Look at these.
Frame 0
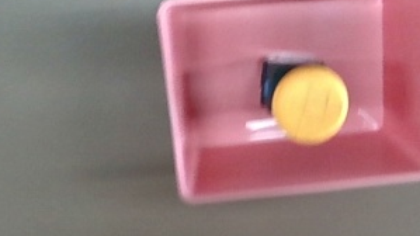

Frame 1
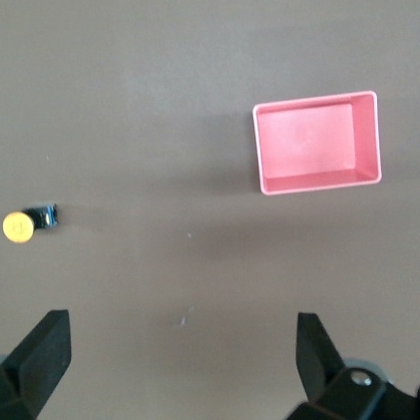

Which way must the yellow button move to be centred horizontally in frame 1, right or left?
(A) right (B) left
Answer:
A
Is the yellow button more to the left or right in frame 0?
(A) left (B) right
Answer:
B
